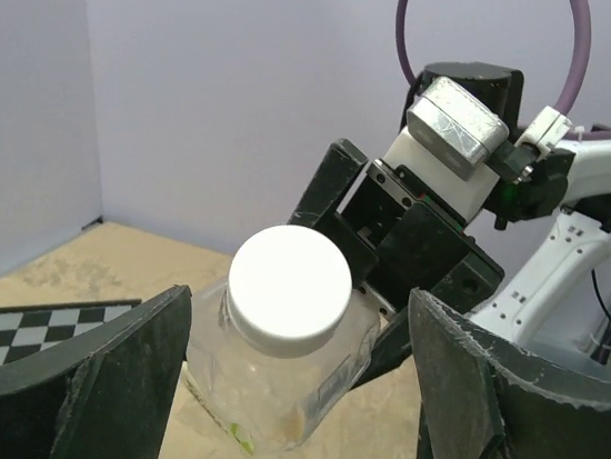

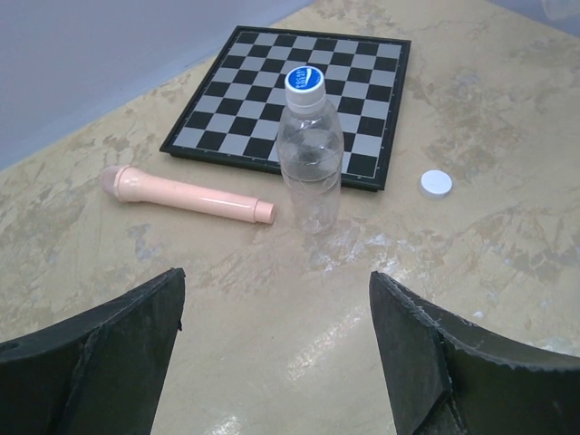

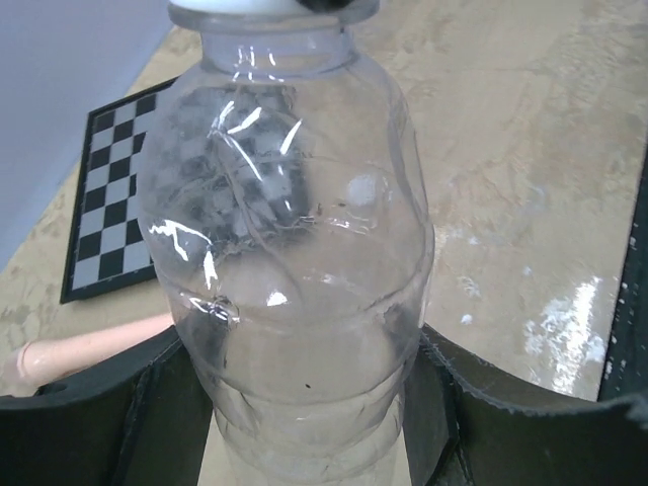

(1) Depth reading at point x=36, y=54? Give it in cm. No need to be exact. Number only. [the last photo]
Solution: 55
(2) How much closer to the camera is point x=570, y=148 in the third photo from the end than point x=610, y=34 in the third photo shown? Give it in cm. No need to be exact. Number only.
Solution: 6
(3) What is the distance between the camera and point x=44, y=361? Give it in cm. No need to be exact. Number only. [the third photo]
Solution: 41
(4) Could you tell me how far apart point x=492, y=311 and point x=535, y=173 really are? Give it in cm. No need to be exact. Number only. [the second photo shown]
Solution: 21
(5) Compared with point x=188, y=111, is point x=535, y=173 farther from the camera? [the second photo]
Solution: no
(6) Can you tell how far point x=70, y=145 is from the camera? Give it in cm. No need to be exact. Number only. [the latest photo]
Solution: 61
